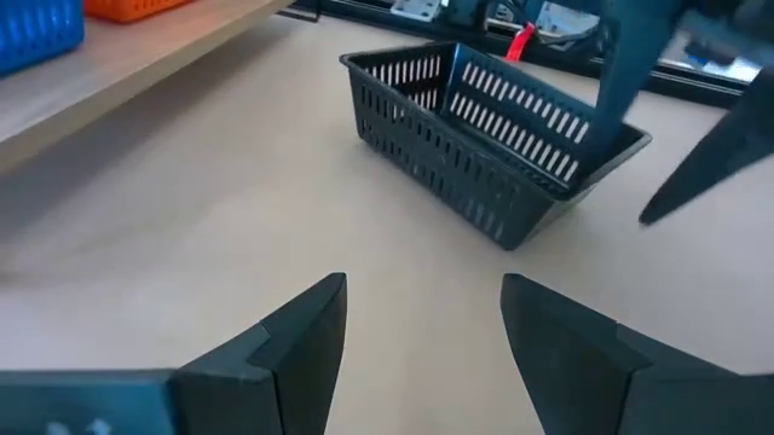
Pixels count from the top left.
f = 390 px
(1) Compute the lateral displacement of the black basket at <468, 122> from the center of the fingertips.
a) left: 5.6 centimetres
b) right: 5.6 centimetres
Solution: b
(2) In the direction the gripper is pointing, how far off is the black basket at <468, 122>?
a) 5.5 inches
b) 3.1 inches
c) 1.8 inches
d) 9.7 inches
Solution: d
